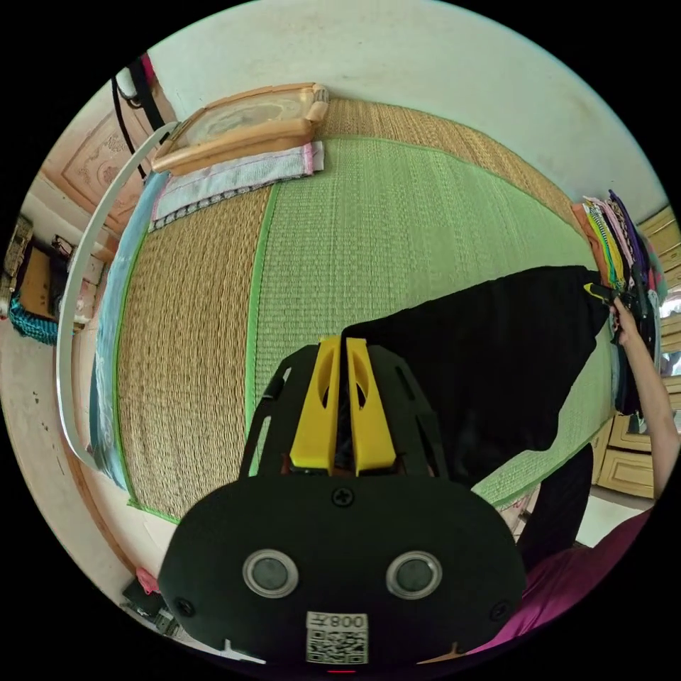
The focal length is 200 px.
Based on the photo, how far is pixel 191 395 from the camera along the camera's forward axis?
0.286 m

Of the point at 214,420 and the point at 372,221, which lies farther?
the point at 372,221

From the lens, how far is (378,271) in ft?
1.088

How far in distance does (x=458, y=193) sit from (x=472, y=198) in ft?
0.145

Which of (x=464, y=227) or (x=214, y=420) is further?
(x=464, y=227)

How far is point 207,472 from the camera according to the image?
0.271 meters

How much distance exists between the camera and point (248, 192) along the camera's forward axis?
33.0 centimetres

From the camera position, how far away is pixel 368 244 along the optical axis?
0.336m

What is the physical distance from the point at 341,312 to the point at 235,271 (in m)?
0.211

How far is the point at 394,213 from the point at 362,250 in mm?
124

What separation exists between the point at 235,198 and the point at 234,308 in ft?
0.870

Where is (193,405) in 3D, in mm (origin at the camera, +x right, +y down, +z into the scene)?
(-270, 106, 284)

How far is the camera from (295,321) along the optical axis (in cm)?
31.3

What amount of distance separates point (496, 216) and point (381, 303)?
45.2 cm

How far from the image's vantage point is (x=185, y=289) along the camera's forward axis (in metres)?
0.303

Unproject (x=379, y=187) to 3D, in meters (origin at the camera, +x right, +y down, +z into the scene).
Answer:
(0.079, -0.349, 0.352)

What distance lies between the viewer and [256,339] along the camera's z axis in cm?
30.4

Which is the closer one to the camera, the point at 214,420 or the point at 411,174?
the point at 214,420

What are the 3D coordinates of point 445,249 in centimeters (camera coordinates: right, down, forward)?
(20.7, -19.7, 34.7)

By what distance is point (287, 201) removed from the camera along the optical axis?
33.3 cm

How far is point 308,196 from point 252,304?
0.830ft
